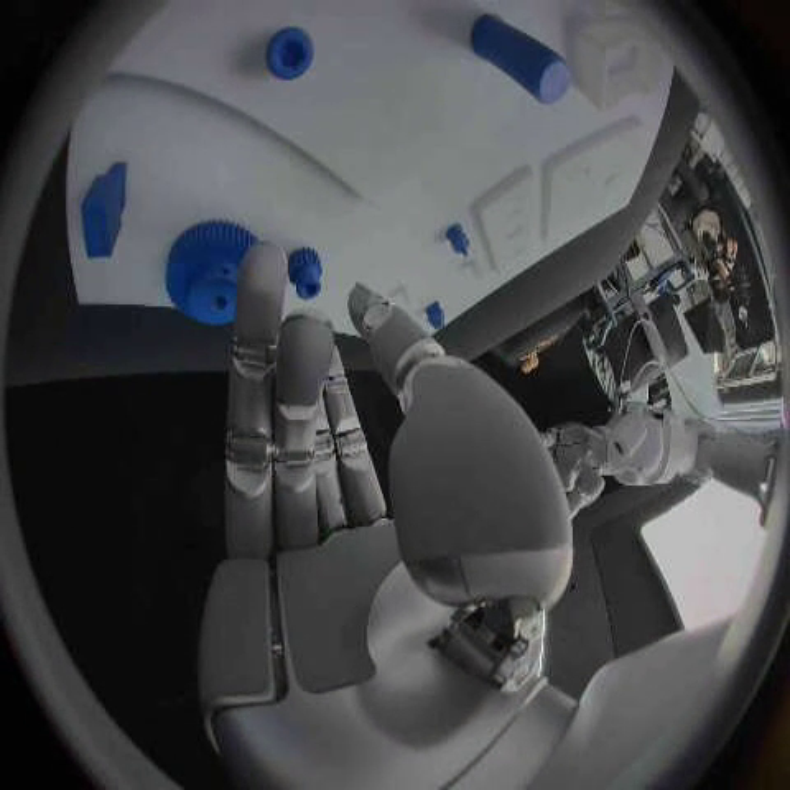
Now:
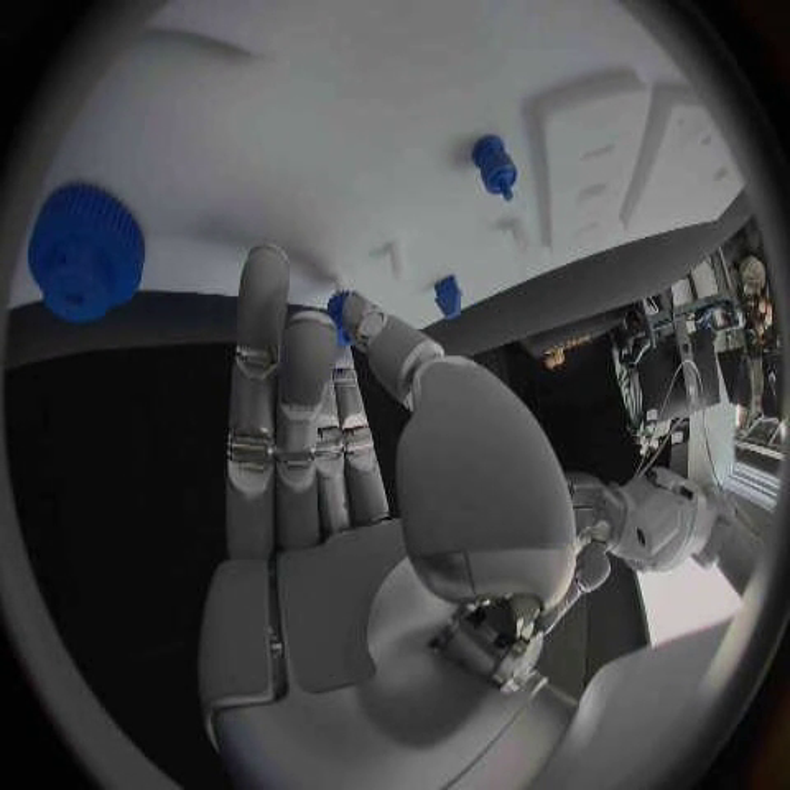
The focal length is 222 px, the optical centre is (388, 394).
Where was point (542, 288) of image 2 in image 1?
[500, 299]
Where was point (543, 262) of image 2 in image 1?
[496, 280]
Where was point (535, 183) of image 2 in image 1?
[480, 238]
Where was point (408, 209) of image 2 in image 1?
[413, 266]
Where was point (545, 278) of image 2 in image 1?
[500, 291]
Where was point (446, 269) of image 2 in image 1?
[431, 296]
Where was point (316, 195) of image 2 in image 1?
[369, 262]
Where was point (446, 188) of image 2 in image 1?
[433, 252]
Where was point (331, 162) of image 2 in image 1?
[380, 246]
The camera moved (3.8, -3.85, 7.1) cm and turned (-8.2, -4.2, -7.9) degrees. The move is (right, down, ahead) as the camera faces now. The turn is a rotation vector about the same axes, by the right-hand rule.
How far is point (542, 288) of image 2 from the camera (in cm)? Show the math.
Match in image 1: (500, 299)
Lens distortion: too large to triangulate
Depth by eye ~ 21.8 cm
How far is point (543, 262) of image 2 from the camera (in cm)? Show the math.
Match in image 1: (496, 280)
Lens distortion: too large to triangulate
Depth by eye ~ 15.2 cm
